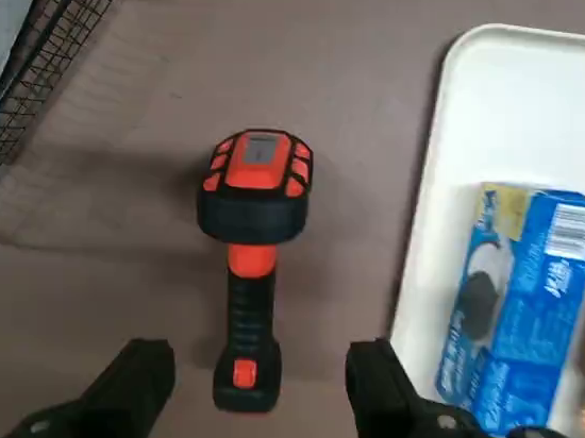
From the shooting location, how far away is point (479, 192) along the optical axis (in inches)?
12.54

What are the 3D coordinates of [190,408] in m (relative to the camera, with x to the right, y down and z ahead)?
(-0.089, 0.167, 0.359)

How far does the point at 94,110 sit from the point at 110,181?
57mm

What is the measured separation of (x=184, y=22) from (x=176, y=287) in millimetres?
208

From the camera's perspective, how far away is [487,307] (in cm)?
28.9

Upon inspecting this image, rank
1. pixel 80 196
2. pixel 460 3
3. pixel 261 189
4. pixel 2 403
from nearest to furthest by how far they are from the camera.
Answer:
pixel 261 189, pixel 460 3, pixel 80 196, pixel 2 403

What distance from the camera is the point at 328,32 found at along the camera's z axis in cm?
30.4

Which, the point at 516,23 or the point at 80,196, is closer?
the point at 516,23

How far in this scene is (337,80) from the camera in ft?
1.014

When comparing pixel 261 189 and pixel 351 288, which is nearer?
pixel 261 189

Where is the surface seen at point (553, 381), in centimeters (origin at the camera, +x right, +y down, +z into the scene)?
(17.8, 11.1, 28.0)

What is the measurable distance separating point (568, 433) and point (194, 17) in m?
0.456

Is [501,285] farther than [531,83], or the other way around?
[531,83]

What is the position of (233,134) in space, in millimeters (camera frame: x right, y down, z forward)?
(-46, -65, 318)

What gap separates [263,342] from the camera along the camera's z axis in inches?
10.87

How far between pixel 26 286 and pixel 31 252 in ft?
0.102

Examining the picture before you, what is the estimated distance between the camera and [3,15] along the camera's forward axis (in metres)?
0.281

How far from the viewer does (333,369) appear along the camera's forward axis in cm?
34.8

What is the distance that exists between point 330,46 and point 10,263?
31.7cm

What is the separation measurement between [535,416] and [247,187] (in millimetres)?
253

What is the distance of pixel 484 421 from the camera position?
289mm

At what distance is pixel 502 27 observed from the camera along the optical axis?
0.963ft

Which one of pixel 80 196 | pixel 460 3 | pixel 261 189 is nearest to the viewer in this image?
pixel 261 189
